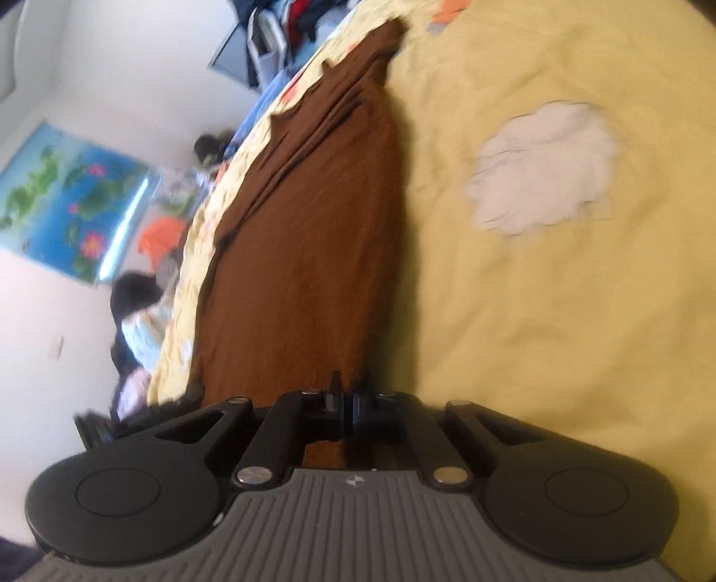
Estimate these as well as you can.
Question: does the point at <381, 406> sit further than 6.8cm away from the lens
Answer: Yes

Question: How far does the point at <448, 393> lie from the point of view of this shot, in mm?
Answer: About 114mm.

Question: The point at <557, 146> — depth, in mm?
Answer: 103mm, roughly.

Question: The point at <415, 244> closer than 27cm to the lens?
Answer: Yes

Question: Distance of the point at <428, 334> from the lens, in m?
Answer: That's 0.131m.

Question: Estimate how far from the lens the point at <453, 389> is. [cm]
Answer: I'd estimate 11.3cm.

